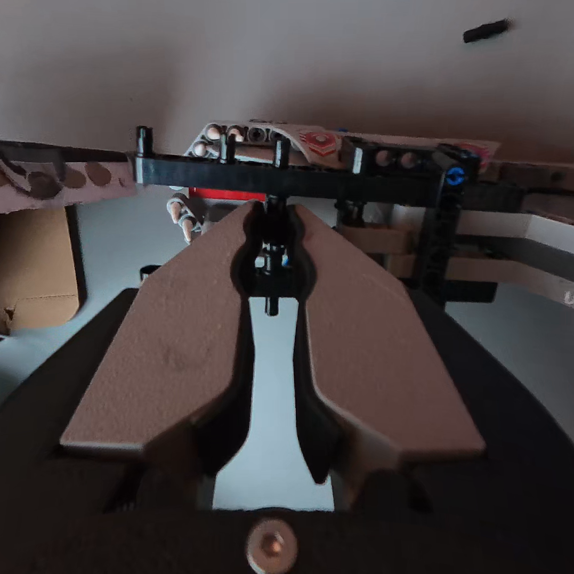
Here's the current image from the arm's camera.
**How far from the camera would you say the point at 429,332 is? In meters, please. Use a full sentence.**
In this image, the depth of the point at 429,332 is roughly 0.086 meters.

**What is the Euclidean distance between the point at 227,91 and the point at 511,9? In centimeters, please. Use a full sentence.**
The real-world distance between the point at 227,91 and the point at 511,9 is approximately 13.1 centimeters.

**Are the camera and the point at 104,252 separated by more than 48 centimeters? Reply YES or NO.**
NO

